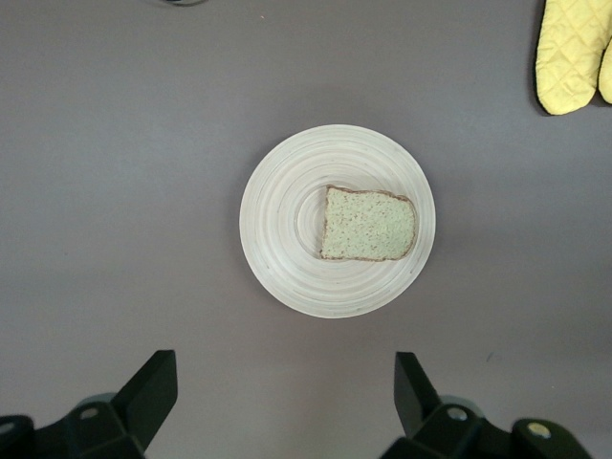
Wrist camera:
range to the toast - 57.9 cm.
distance camera to the spot at (593, 229) - 62.8 cm.
pixel of the plate - (282, 220)
Euclidean the spot at (462, 254)–the spot at (48, 364) - 73.9 cm.
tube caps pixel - No tube caps in this image.
